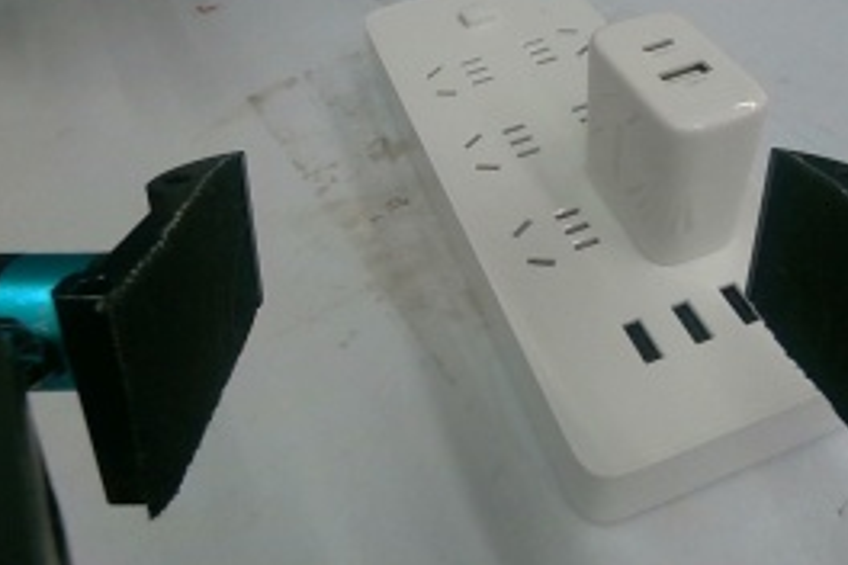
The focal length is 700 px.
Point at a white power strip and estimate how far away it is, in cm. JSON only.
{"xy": [663, 390], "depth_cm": 16.4}
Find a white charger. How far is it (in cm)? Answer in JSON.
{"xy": [672, 97], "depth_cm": 16.1}
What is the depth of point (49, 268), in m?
0.084
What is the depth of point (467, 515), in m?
0.178
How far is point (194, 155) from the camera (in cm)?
28.6
